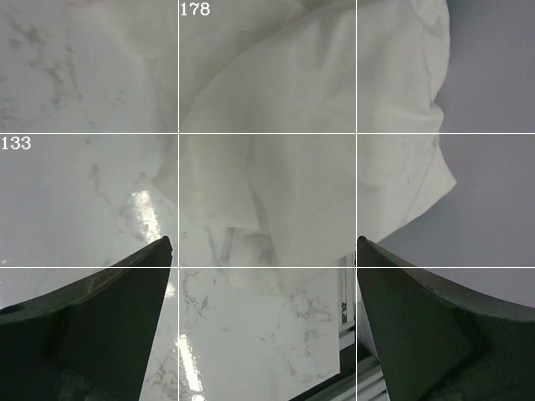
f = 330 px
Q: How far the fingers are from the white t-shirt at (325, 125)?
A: ~10.3 centimetres
